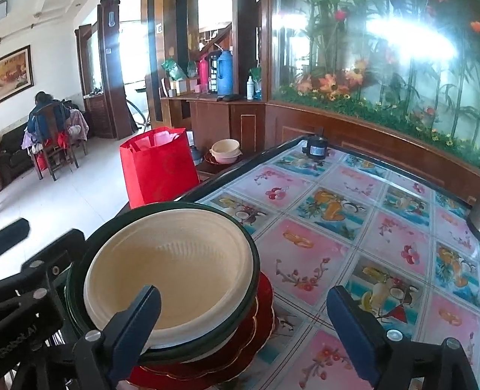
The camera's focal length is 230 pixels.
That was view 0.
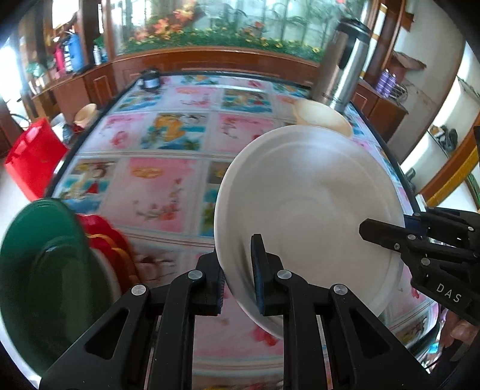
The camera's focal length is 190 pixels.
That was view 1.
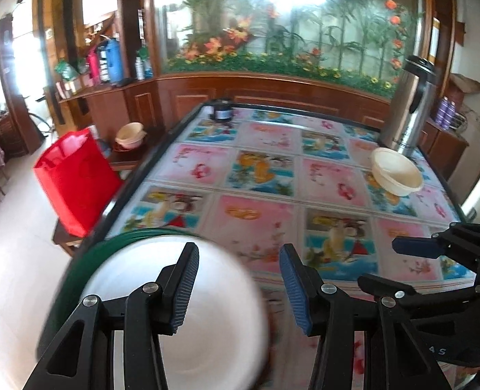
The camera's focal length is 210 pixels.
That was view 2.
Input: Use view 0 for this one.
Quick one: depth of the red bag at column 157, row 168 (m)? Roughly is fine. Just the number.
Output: 0.7
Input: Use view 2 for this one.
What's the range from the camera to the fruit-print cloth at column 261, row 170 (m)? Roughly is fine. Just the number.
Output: 0.4
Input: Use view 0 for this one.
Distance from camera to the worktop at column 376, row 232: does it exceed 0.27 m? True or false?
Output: true
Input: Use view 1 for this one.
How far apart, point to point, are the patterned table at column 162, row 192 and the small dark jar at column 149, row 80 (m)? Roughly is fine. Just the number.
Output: 0.4
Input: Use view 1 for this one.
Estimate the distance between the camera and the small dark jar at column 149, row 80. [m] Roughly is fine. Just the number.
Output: 0.4
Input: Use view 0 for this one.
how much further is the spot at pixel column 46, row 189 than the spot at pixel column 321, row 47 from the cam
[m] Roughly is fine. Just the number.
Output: 1.0
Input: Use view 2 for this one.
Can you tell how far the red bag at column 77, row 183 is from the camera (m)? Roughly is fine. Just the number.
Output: 0.5
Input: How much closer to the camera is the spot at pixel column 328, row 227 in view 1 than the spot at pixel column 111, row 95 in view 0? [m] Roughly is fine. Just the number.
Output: 2.8
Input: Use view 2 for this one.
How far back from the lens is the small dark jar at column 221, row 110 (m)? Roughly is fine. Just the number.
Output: 0.5
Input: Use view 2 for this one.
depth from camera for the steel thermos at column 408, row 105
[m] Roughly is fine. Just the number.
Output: 0.4
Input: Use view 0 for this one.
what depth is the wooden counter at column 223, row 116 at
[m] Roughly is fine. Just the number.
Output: 1.5
